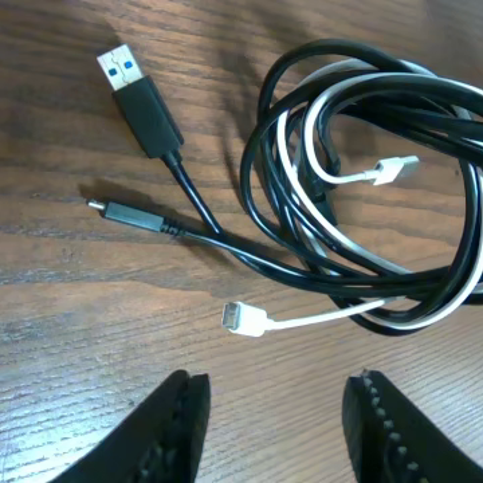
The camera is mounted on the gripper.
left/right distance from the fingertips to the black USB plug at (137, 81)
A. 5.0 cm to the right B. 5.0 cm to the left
B
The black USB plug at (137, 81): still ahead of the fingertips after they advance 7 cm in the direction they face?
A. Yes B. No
A
